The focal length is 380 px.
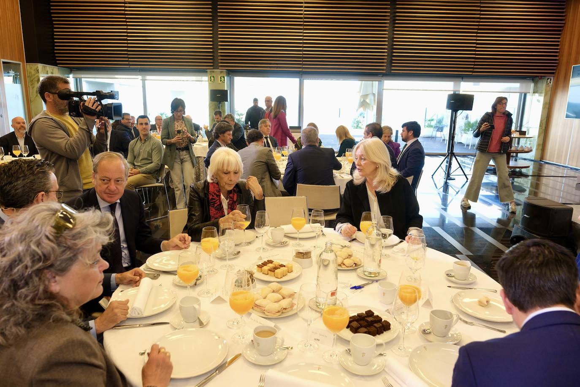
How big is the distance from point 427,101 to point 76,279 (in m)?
12.6

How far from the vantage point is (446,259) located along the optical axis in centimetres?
220

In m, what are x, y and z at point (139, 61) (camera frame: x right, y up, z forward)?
(-4.11, 3.58, 10.30)

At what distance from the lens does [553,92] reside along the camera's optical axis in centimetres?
1107

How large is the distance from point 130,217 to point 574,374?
2.43 m

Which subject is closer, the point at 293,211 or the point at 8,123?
the point at 293,211

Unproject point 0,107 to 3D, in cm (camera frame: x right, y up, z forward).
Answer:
(-625, 186, 816)

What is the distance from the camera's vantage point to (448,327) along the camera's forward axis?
4.58 feet

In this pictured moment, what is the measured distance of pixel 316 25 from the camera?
10258 millimetres

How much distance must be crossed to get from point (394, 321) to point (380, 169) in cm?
168

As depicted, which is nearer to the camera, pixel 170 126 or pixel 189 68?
pixel 170 126

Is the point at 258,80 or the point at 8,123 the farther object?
the point at 258,80

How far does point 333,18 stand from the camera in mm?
10250

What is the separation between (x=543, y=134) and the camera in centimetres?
1152

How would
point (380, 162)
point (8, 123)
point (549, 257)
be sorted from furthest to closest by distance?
point (8, 123), point (380, 162), point (549, 257)

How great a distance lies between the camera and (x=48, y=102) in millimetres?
3211

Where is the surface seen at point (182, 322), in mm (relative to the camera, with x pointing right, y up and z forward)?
(-430, -512, 1508)

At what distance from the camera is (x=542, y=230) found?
4520mm

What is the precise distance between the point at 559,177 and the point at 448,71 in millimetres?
3984

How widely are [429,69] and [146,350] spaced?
11.1m

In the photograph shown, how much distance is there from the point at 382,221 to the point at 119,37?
33.8ft

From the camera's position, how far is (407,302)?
140cm

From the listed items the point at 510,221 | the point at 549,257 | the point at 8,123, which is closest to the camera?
the point at 549,257
